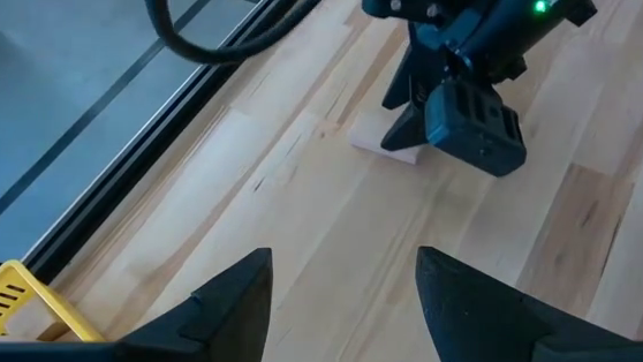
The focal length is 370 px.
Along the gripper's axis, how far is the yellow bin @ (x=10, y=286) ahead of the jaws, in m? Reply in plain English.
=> The approach depth from the fingertips to the yellow bin @ (x=10, y=286) is about 0.13 m.
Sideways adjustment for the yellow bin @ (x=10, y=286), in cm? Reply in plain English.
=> For the fingers to line up with the yellow bin @ (x=10, y=286), the hand should shift 23 cm to the left.
